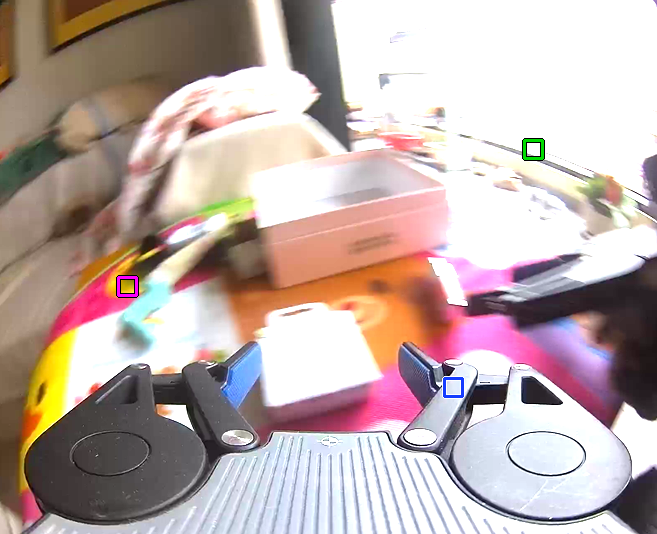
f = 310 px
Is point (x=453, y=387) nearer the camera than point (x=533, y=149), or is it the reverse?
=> Point (x=453, y=387)
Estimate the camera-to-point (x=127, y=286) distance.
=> 334mm
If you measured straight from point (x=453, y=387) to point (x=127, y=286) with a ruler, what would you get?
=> 388mm
